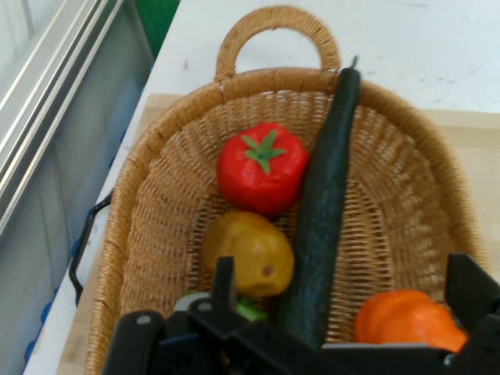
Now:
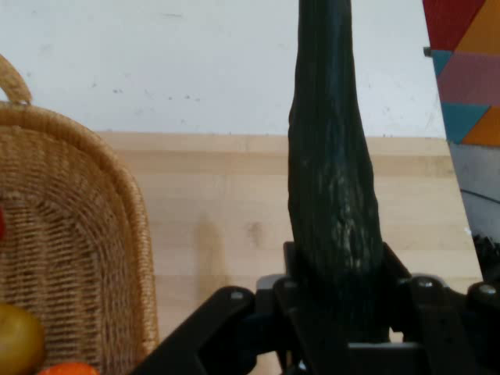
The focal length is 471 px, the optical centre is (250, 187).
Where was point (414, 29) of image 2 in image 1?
out of view
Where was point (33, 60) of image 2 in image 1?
[292, 46]
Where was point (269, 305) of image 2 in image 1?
on the gripper
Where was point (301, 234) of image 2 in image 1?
moved
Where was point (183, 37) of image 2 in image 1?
[427, 26]
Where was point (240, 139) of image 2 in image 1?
out of view
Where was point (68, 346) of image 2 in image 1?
[367, 286]
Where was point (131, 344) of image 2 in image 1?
[435, 289]
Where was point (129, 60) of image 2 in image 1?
[378, 47]
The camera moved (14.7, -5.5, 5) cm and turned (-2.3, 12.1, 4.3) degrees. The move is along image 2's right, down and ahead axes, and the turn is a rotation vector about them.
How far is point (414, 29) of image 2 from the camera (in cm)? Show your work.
Same point in image 1: out of view, so can't triangulate
Depth by eye: about 55.5 cm
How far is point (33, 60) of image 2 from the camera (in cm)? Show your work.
Same point in image 1: (292, 46)
Lens distortion: small
Without the rotation = (292, 46) rotated by (2.3, -12.1, -4.3) degrees = (180, 25)
Shift in x = 180 - 33 = 147 px
Pixels from centre = 180 - 250 = -70 px
Depth = (focal length * move right - pixels from centre * move ahead) / shift = (471 * 14.7 - (-70) * 5) / 147 = (6923.7 - (-350)) / 147 = 7273.7 / 147 = 49.5 cm
